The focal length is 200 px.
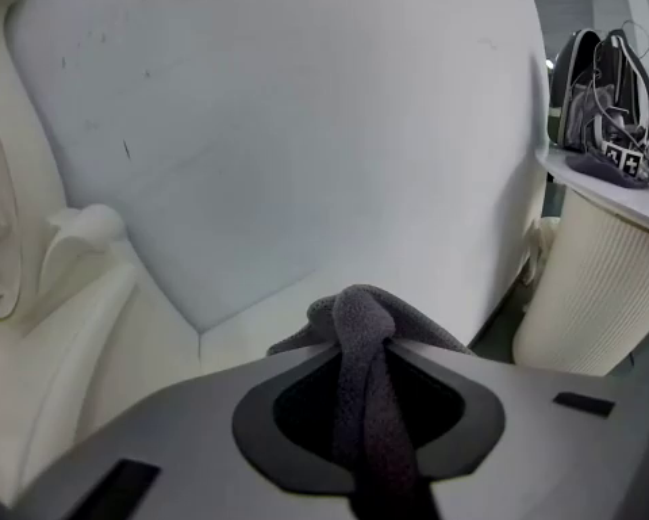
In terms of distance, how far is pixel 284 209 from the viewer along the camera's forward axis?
0.564ft

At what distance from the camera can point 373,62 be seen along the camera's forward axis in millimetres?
145

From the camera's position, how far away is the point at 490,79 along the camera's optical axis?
21.4 centimetres

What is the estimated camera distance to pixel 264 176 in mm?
155

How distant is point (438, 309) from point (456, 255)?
123 mm

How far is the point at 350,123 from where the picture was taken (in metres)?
0.165

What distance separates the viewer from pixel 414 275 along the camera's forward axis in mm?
291

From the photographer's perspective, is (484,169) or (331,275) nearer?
(331,275)

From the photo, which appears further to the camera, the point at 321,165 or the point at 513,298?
the point at 513,298

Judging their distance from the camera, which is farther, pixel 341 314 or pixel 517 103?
pixel 517 103

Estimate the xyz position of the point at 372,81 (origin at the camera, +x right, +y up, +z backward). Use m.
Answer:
(0.040, 0.174, -0.154)

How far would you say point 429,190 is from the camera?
24.1cm

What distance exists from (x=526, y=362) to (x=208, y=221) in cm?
96.7

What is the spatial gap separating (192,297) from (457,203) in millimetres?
371

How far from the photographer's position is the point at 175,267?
14.9 centimetres

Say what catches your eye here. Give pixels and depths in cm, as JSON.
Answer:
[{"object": "cloth", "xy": [365, 340], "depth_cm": 9.8}]

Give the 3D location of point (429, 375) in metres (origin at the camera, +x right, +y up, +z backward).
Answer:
(0.039, -0.046, -0.068)

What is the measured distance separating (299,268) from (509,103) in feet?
1.827
